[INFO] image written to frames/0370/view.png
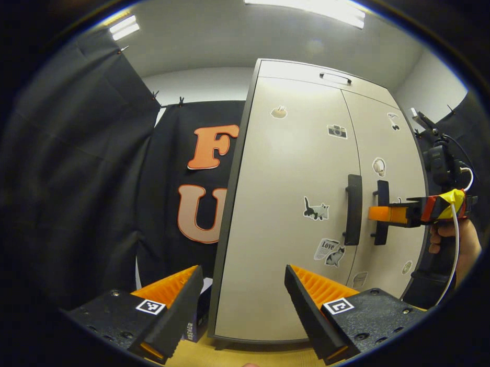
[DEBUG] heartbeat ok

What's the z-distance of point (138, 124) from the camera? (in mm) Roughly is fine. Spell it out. Eight hundred four millimetres
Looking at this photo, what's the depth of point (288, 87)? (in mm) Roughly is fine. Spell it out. Three hundred ninety-five millimetres
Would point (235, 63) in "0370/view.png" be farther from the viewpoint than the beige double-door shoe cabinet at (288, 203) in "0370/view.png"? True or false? True
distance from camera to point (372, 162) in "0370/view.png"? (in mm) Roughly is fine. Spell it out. Three hundred five millimetres
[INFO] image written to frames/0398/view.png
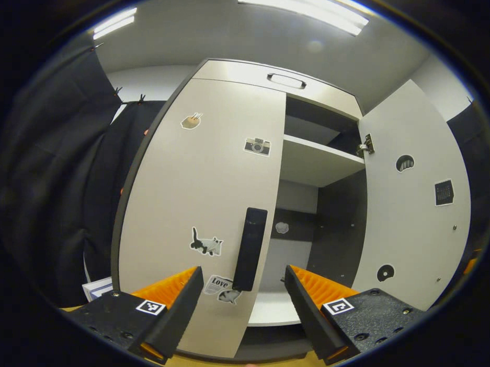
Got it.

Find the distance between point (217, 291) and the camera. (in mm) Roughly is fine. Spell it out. Two hundred twenty-four millimetres
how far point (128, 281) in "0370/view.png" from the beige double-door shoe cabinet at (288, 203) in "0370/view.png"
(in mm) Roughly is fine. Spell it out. Nine hundred seventy-nine millimetres
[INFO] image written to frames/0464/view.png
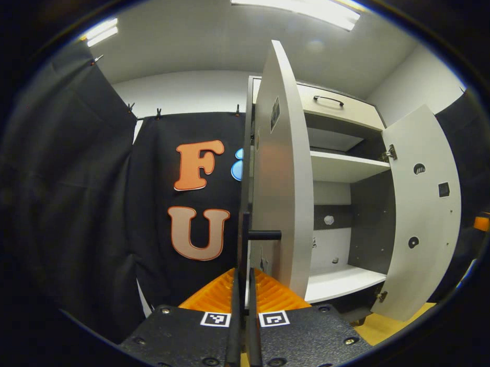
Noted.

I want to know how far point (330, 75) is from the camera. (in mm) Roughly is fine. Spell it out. Three hundred thirty-nine millimetres
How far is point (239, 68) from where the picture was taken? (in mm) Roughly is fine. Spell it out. Three hundred eight millimetres
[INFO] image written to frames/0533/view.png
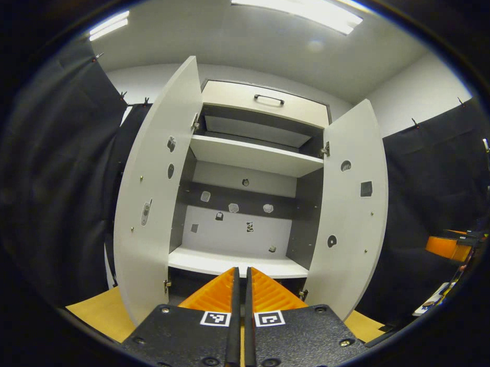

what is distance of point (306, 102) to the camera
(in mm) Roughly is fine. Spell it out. Three hundred twenty-nine millimetres
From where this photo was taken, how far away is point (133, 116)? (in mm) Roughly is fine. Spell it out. Seven hundred forty-eight millimetres
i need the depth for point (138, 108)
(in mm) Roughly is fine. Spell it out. Seven hundred seventy-four millimetres
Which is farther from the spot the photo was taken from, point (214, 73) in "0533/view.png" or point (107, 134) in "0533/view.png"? Point (214, 73) in "0533/view.png"
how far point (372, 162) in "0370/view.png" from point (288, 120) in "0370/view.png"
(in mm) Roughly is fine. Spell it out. Two hundred twenty-nine millimetres
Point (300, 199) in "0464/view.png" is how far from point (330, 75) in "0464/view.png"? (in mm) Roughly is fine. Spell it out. Four hundred ninety-six millimetres
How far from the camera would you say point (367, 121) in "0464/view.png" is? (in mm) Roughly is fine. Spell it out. One hundred eighty-one millimetres
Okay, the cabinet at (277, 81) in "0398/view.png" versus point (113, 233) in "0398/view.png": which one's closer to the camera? Point (113, 233) in "0398/view.png"
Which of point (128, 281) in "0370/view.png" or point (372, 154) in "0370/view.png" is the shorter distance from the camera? Point (372, 154) in "0370/view.png"
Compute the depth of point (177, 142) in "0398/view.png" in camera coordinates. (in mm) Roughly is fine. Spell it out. Two hundred ninety-two millimetres
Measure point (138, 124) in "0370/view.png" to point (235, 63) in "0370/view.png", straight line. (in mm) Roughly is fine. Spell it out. One thousand eight hundred ninety-seven millimetres
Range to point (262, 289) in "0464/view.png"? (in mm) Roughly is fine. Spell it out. Eighty-two millimetres
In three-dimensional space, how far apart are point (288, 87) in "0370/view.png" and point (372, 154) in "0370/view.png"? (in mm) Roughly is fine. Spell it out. Three hundred seven millimetres
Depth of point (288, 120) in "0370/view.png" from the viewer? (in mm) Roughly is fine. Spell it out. Three hundred fifty-six millimetres
